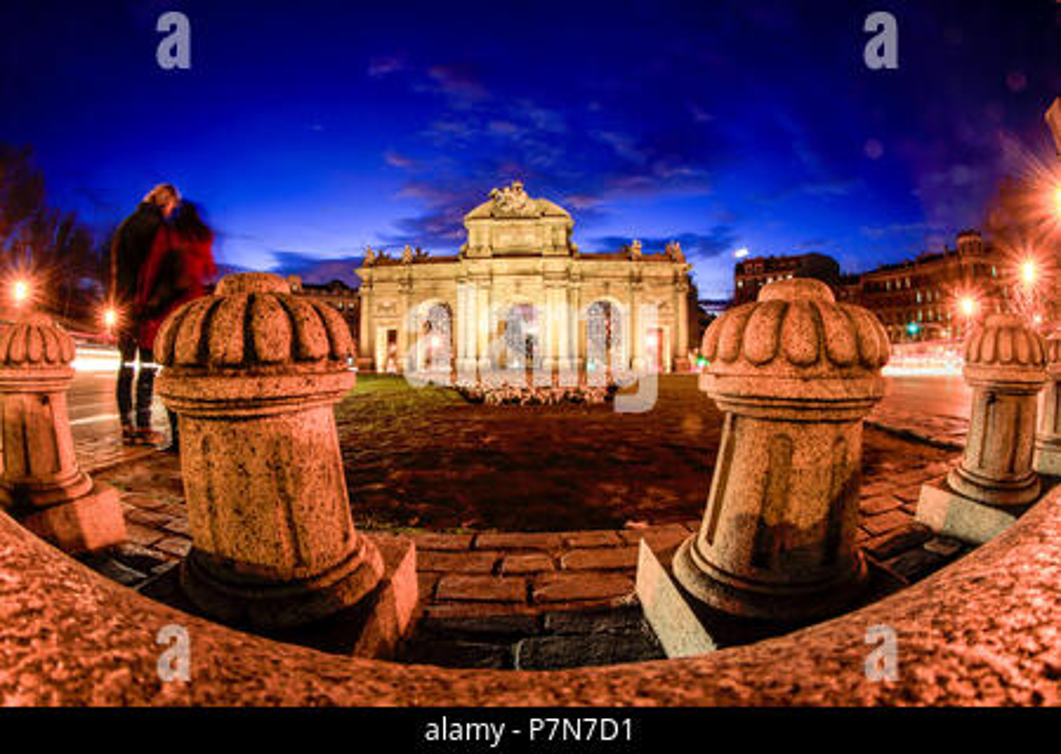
### How long would the fluted bollard cap located at (x=253, y=345) be if I held it up to a ruler in cm? No need to be exact. Spell it out.
Forty-one centimetres.

### What size is the granite bollard located at (x=265, y=453) along its longest edge in cm? No need to be exact. Spell it out.
Seventy-seven centimetres.

### Looking at this photo, what's the depth of the fluted bollard cap located at (x=253, y=345) in cm? No need to be exact. Spell it out.
One hundred one centimetres.

### How far do you reckon the fluted bollard cap located at (x=253, y=345) is from the granite bollard located at (x=265, y=453) in cm? No need to be exact. Spell it out.
Twenty-three centimetres.

